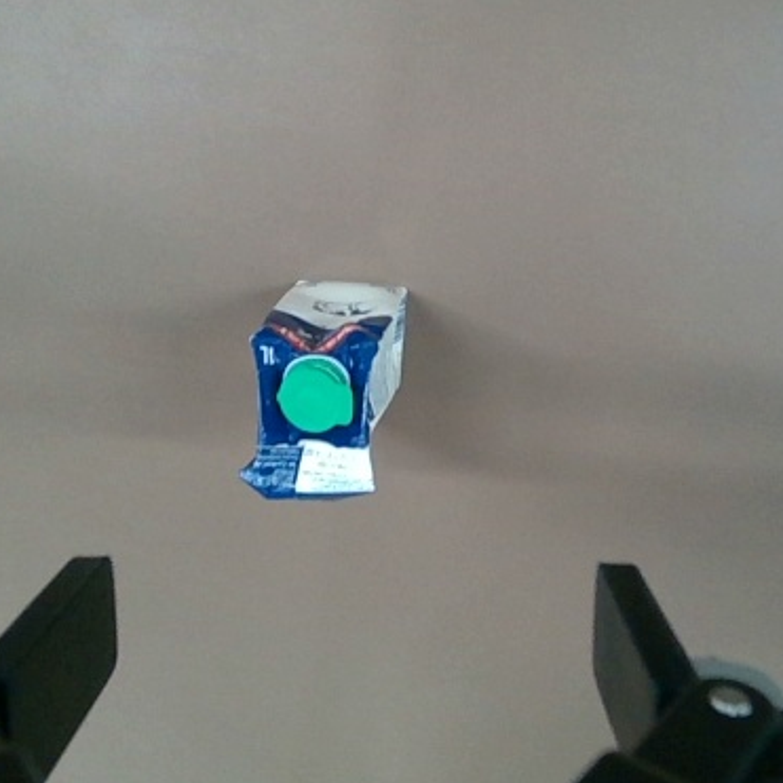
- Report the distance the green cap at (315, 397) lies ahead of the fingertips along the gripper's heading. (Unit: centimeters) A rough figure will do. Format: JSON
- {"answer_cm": 23}
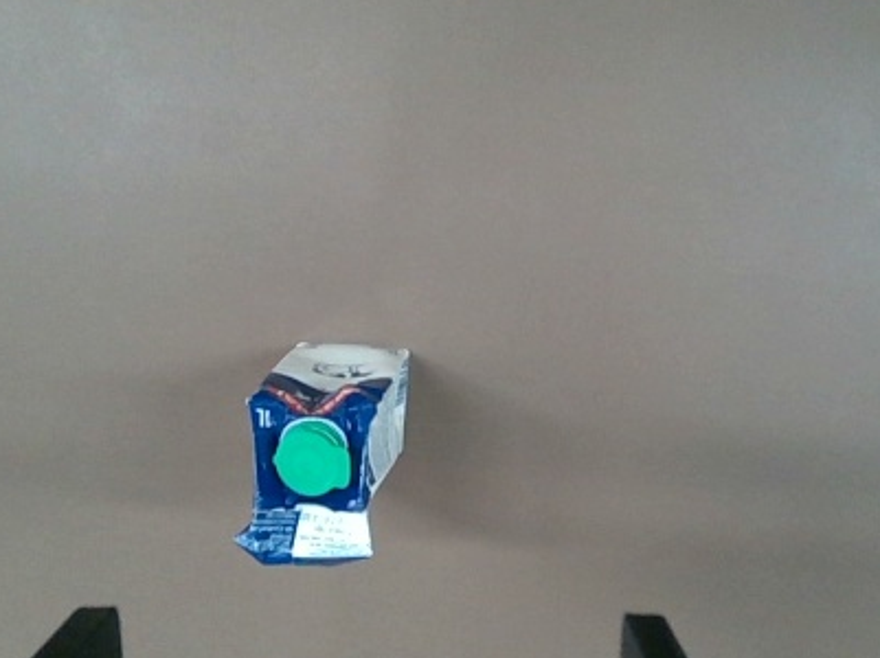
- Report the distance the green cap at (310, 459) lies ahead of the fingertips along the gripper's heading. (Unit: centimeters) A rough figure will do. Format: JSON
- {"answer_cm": 24}
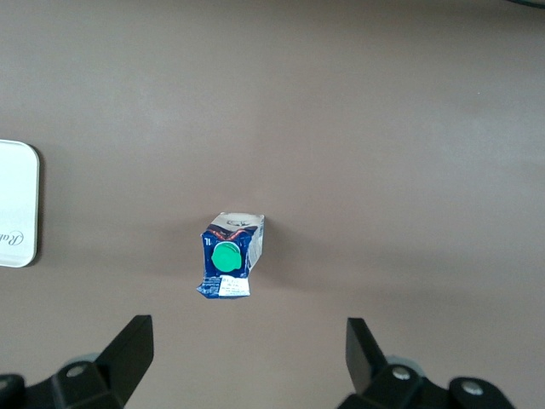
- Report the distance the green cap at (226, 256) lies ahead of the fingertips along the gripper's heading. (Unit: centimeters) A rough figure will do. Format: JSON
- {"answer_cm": 24}
